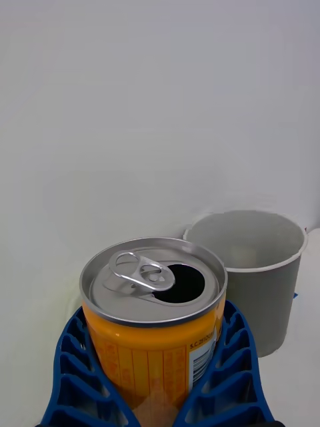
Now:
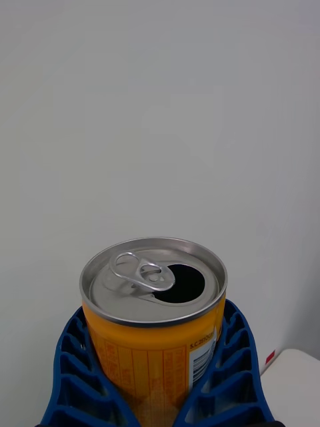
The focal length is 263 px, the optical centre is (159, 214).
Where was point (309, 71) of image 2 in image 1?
out of view
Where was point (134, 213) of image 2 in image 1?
[197, 107]
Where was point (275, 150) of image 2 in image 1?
[289, 60]
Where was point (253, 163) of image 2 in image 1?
[272, 72]
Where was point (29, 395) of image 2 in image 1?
[154, 204]
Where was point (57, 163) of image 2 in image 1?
[159, 79]
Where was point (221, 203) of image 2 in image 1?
[249, 102]
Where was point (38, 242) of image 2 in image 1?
[154, 121]
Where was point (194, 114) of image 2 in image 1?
[227, 41]
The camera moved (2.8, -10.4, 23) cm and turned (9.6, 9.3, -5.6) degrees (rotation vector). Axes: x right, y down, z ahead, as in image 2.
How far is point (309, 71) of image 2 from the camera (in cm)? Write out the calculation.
Match in image 1: out of view, so can't triangulate
Depth ≈ 40.2 cm
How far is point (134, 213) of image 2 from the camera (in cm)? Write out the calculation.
Match in image 1: (197, 107)
Lens distortion: small
Without the rotation = (197, 107) rotated by (-9.6, -9.3, 5.6) degrees = (161, 158)
Disparity in y = 158 - 213 = -55 px
Pixels from centre = 158 - 214 = -56 px
Depth = (focal length × move down - pixels from centre × move ahead) / disparity = (263 × (-10.4) - (-56) × 23) / (-55) = (-2735.2 - (-1288)) / (-55) = -1447.2 / (-55) = 26.3 cm
